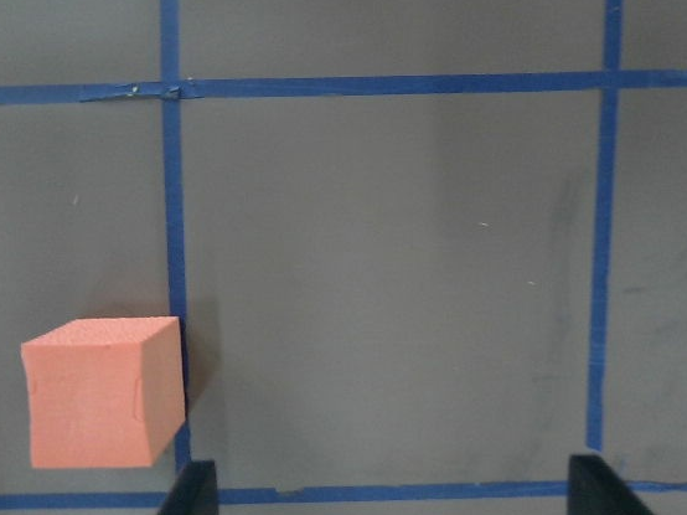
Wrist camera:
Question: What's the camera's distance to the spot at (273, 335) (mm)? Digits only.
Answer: 331

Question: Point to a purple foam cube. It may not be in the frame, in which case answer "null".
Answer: null

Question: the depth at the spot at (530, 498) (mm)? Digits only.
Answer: 342

